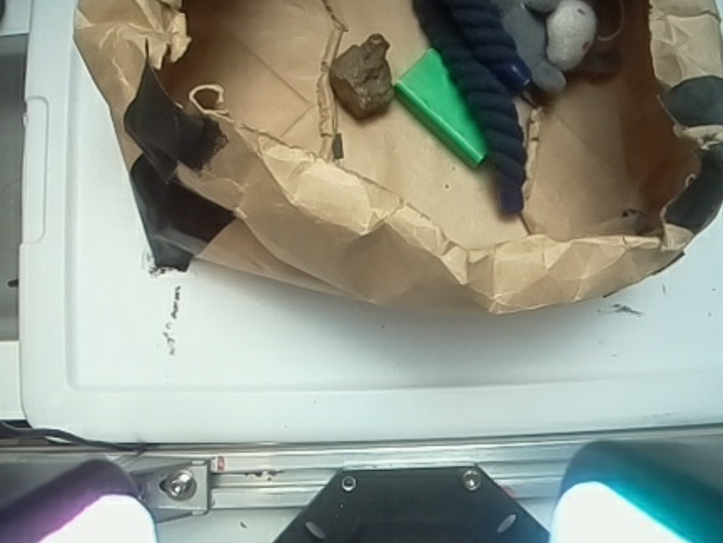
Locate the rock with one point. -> 364,76
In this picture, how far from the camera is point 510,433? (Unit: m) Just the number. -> 0.294
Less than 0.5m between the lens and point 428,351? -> yes
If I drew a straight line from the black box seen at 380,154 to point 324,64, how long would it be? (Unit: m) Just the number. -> no black box in view
